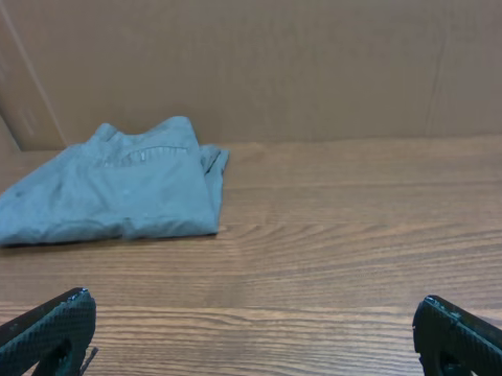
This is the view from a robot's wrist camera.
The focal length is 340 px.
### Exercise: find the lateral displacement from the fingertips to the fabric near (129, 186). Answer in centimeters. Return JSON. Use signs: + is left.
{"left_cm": 16.6}

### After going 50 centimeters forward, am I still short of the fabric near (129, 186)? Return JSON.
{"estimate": false}

